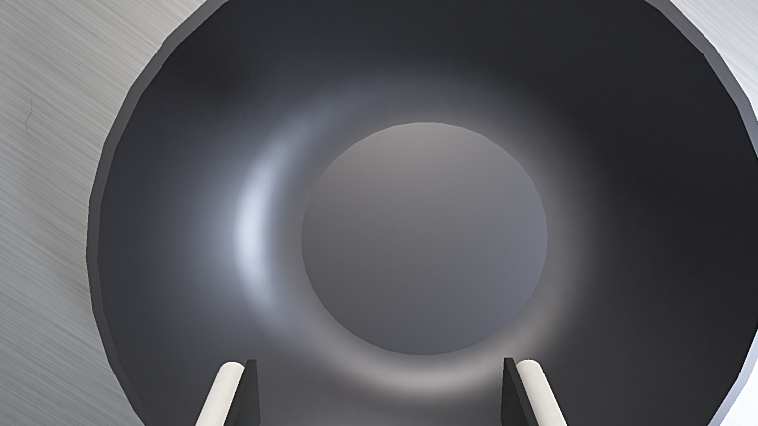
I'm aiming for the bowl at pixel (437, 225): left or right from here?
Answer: Easy: right.
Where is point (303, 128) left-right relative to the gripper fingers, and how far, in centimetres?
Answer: About 2.3 cm left, I think.
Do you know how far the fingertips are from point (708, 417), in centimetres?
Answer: Distance is 11.3 cm.
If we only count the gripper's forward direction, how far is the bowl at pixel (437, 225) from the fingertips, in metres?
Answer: Close to 0.094 m.
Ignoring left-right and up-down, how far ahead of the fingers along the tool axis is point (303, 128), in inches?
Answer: 3.7 in from the fingertips.
